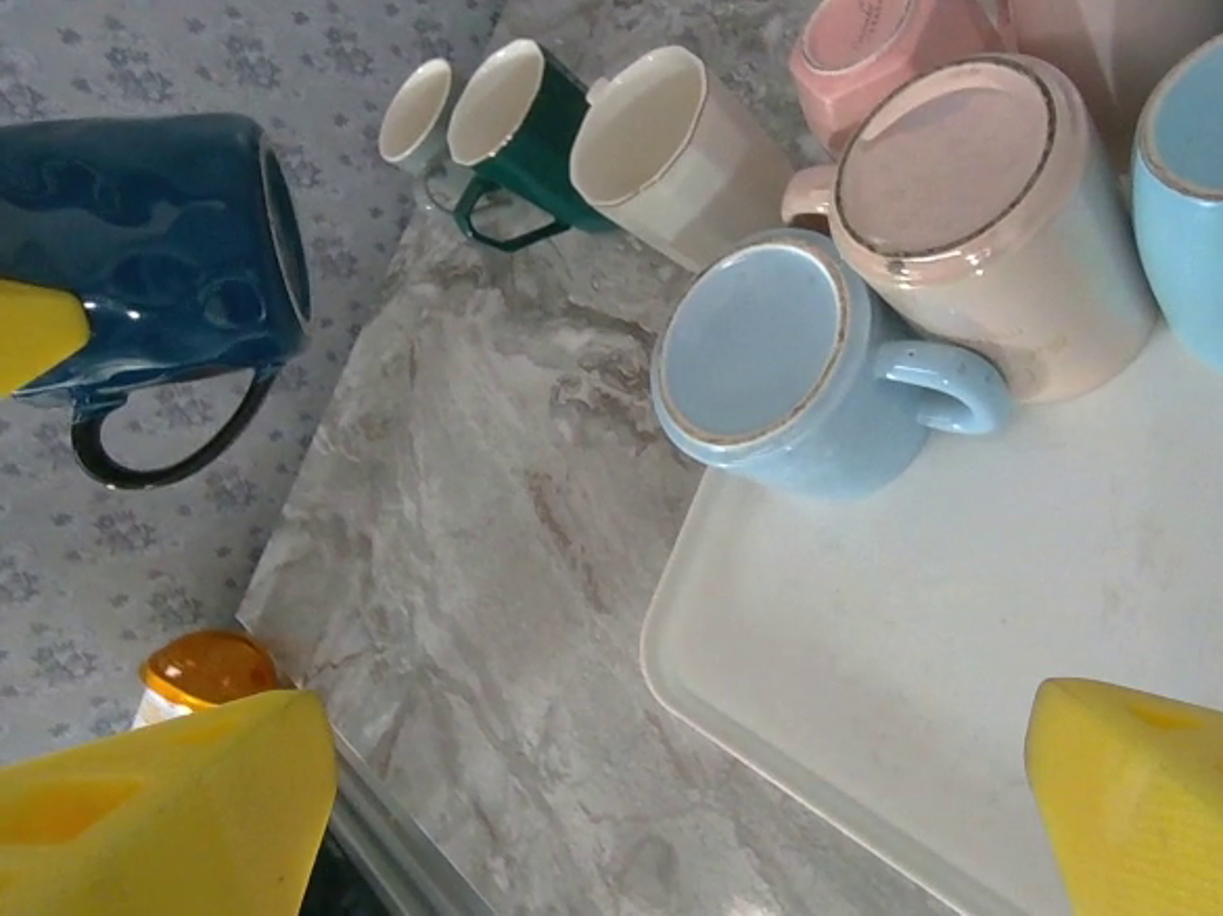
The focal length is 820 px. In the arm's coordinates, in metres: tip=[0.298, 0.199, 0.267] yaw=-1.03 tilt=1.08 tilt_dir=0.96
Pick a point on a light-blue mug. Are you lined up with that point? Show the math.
Light-blue mug: pixel (791, 383)
Going straight down, the gripper lands at: (1145, 799)
Error right in the image ~ -0.067 m
Error up in the image ~ 0.143 m
Image right, in the arm's axes = (cos(yaw), sin(yaw)) = (cos(-1.03), sin(-1.03)) = (0.515, -0.857)
Image up, in the arm's axes = (-sin(yaw), cos(yaw)) = (0.857, 0.515)
Move = error right * image right + error up * image up = -0.067 * (0.515, -0.857) + 0.143 * (0.857, 0.515) = (0.088, 0.131) m
Goal = tip + move = (0.298, 0.199) + (0.088, 0.131) = (0.386, 0.330) m
Length of the move = sqrt(0.088**2 + 0.131**2) = 0.158 m
Lined up (within 0.02 m)? 0.158 >= 0.02, so no
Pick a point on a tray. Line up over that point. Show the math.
Tray: pixel (1140, 538)
Going straight down, the gripper lands at: (1145, 799)
Error right in the image ~ 0.020 m
Error up in the image ~ 0.085 m
Image right, in the arm's axes = (cos(yaw), sin(yaw)) = (cos(-1.03), sin(-1.03)) = (0.515, -0.857)
Image up, in the arm's axes = (-sin(yaw), cos(yaw)) = (0.857, 0.515)
Move = error right * image right + error up * image up = 0.020 * (0.515, -0.857) + 0.085 * (0.857, 0.515) = (0.083, 0.027) m
Goal = tip + move = (0.298, 0.199) + (0.083, 0.027) = (0.381, 0.226) m
Length of the move = sqrt(0.083**2 + 0.027**2) = 0.087 m
Already lined up (within 0.02 m)? 0.087 >= 0.02, so no
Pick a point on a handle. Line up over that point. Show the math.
Handle: pixel (968, 402)
Going straight down, the gripper lands at: (1145, 799)
Error right in the image ~ -0.014 m
Error up in the image ~ 0.131 m
Image right, in the arm's axes = (cos(yaw), sin(yaw)) = (cos(-1.03), sin(-1.03)) = (0.515, -0.857)
Image up, in the arm's axes = (-sin(yaw), cos(yaw)) = (0.857, 0.515)
Move = error right * image right + error up * image up = -0.014 * (0.515, -0.857) + 0.131 * (0.857, 0.515) = (0.105, 0.079) m
Goal = tip + move = (0.298, 0.199) + (0.105, 0.079) = (0.403, 0.278) m
Length of the move = sqrt(0.105**2 + 0.079**2) = 0.131 m
Already lined up (within 0.02 m)? 0.131 >= 0.02, so no
